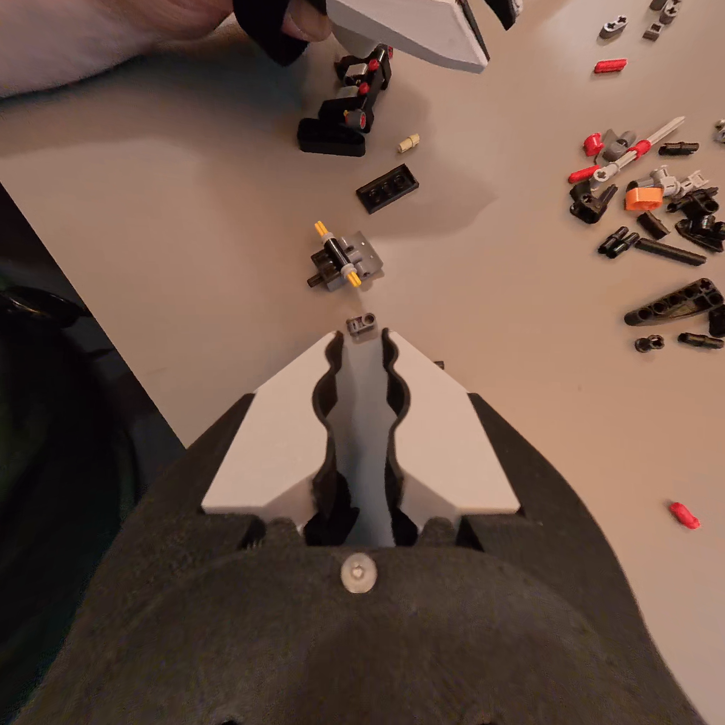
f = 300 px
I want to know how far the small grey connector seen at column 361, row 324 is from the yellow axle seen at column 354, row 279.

0.024 m

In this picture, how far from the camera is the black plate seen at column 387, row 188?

0.172 m

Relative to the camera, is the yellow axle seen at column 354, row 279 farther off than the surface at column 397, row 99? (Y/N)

N

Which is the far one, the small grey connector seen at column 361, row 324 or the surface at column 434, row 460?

The small grey connector seen at column 361, row 324

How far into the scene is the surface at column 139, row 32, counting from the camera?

0.171 m

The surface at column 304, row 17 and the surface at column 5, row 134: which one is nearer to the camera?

The surface at column 304, row 17

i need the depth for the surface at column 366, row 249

0.162 m

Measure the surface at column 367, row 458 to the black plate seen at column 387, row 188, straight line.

0.147 m

